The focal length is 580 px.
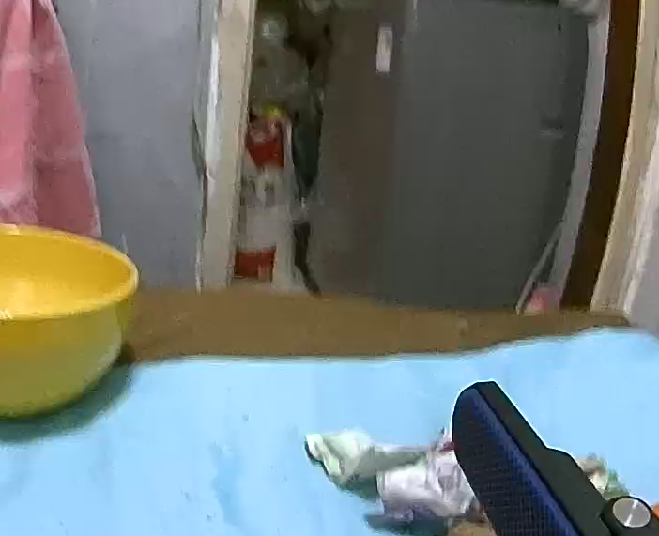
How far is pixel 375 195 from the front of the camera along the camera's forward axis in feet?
4.074

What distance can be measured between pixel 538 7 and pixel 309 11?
771 millimetres

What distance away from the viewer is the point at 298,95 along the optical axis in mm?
1684

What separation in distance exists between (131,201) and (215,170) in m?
0.117

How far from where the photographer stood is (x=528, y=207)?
1.284 meters

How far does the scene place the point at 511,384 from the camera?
33.4 centimetres

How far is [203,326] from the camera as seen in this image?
13.94 inches

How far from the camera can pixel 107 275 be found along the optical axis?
1.004 feet

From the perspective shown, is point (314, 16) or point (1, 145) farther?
point (314, 16)

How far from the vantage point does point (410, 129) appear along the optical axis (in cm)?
115.0

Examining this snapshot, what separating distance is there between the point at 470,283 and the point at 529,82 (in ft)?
1.547

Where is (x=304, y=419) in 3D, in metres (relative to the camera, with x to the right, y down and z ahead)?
(-0.011, 0.077, 0.286)

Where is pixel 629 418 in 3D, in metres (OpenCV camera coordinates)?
(0.180, 0.089, 0.299)

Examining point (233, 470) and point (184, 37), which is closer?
point (233, 470)

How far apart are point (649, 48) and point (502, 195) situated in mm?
499

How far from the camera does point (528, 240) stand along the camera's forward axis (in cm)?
131.1

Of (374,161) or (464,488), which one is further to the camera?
(374,161)
